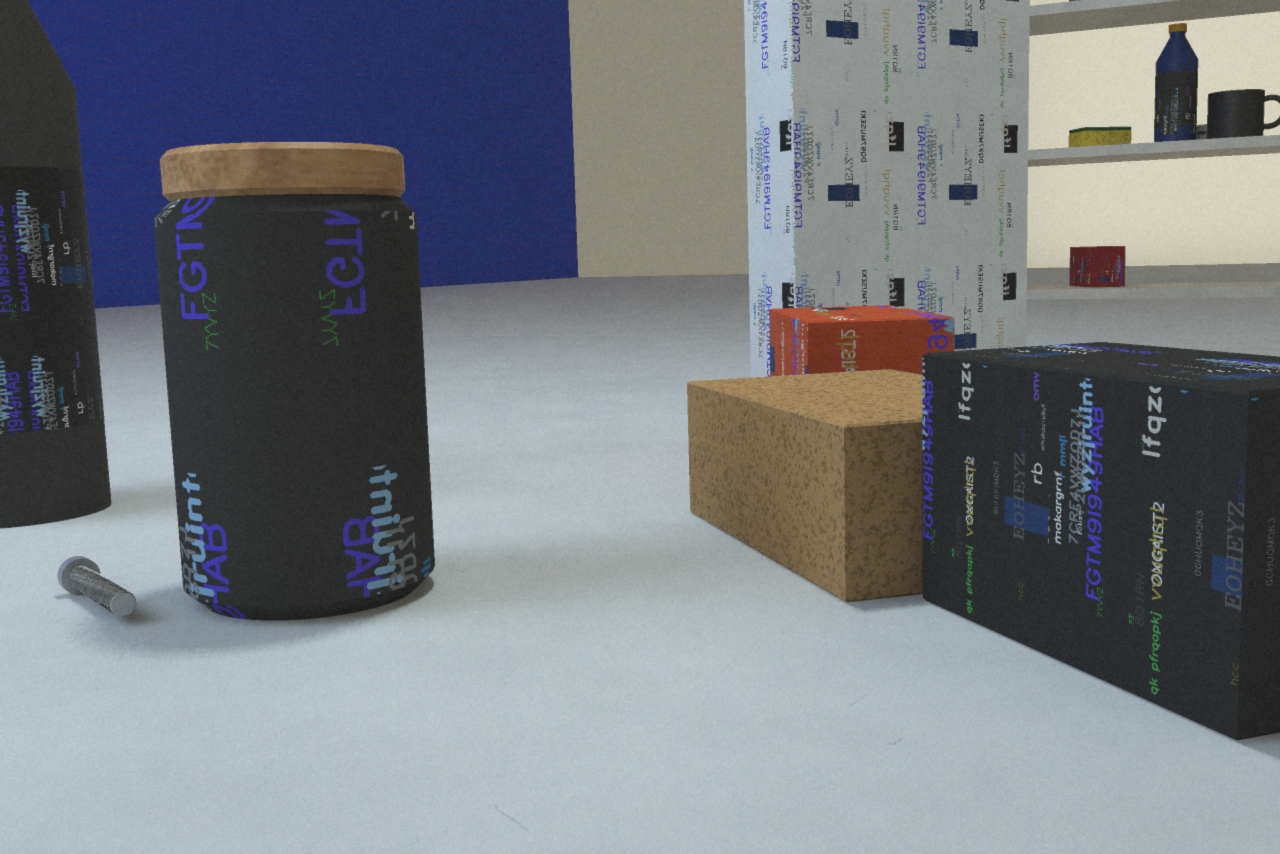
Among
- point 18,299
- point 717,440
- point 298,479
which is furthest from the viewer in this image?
point 18,299

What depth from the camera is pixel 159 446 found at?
0.78 m

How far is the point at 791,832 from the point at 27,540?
0.39 m

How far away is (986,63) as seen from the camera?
2.840ft

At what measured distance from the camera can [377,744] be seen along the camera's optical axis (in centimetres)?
28.9

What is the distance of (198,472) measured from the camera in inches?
15.20

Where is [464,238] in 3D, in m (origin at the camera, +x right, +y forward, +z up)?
(-0.672, 4.931, 0.722)

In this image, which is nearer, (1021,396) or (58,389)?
(1021,396)

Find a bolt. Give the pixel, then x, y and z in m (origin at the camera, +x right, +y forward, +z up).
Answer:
(95, 585), at (-0.171, 0.405, -0.050)

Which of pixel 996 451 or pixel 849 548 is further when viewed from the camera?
pixel 849 548

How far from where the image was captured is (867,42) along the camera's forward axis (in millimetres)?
816

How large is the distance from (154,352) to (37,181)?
113.6 cm

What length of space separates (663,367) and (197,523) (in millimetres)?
826

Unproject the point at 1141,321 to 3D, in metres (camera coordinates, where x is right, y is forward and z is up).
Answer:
(0.638, 1.638, 0.134)

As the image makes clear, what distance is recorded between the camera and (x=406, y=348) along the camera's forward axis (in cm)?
40.0

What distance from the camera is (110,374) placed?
1.30 m

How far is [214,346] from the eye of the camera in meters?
0.38

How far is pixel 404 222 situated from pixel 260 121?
380.3cm
